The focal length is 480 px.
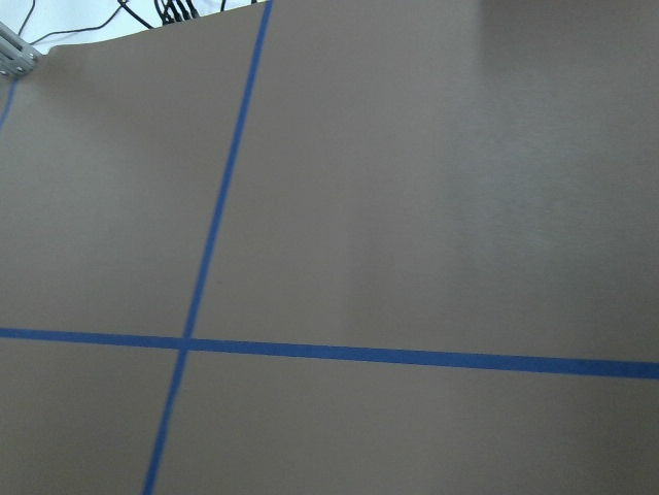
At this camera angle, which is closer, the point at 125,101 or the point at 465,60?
the point at 465,60

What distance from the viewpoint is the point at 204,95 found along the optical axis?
50.4 cm

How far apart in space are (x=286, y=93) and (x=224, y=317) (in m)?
0.225

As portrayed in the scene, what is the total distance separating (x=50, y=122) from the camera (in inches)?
22.61

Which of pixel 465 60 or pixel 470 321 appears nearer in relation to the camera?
pixel 470 321

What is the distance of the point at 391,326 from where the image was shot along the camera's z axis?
0.350 meters

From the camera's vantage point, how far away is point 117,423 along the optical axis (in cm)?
39.5

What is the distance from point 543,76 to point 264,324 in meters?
0.302

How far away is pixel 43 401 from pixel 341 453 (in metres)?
0.284

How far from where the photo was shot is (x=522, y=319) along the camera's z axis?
1.059 feet

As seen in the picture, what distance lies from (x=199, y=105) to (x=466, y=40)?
27.3 centimetres

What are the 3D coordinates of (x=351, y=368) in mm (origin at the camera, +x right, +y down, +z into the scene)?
(16, 90, 349)

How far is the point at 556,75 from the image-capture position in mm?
380

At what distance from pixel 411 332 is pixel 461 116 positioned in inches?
7.29

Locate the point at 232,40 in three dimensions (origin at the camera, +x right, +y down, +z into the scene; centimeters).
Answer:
(-10.7, -22.5, 52.1)

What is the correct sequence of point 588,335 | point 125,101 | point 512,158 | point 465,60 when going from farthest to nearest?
point 125,101 > point 465,60 > point 512,158 > point 588,335

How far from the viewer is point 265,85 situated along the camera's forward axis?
18.93 inches

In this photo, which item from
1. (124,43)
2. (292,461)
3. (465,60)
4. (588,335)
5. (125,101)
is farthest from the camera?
(124,43)

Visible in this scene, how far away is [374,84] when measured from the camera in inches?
17.19

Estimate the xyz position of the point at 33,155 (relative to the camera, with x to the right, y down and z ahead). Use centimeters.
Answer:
(-35.2, -10.8, 56.2)

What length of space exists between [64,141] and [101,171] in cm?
8.5

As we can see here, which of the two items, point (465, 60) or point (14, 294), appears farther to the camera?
point (14, 294)

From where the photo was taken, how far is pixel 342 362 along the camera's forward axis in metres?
0.353
